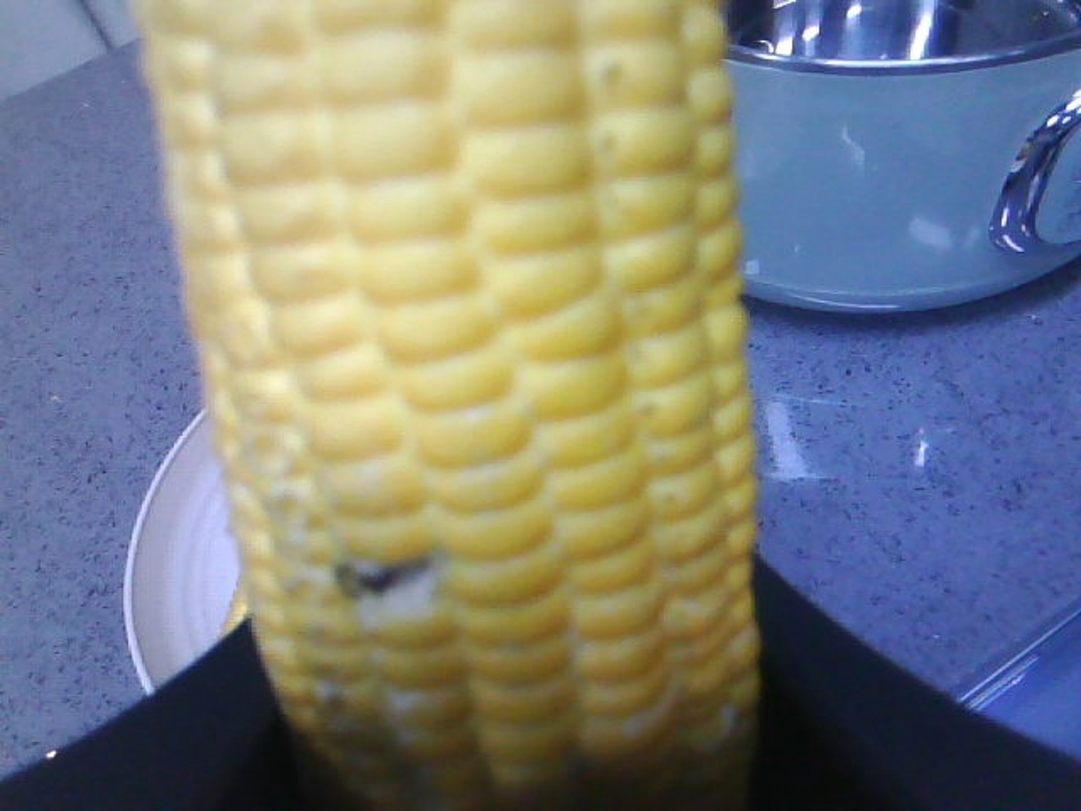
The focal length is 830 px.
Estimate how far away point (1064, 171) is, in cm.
26.9
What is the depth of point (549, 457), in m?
0.069
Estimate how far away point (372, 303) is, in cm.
6.4
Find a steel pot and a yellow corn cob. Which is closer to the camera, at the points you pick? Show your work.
Steel pot: at (909, 152), depth ≈ 27.1 cm
Yellow corn cob: at (456, 218), depth ≈ 6.3 cm
Comparison: 6.3 < 27.1
Answer: yellow corn cob
